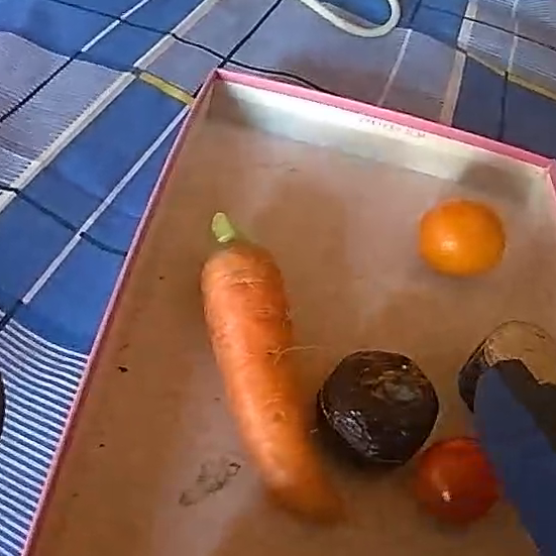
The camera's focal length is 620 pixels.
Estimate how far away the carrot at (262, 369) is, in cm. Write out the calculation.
Physical size ≈ 2.3 cm
Endpoints: (223, 380), (292, 362)
Apparent size = √((292 - 223)² + (380 - 362)²) = 71 px
Distance = focal length · physical size / apparent size = 620 · 2.3 / 71 = 20.1 cm
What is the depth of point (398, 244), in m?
0.272
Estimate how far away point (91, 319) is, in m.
0.230
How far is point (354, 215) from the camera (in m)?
0.281
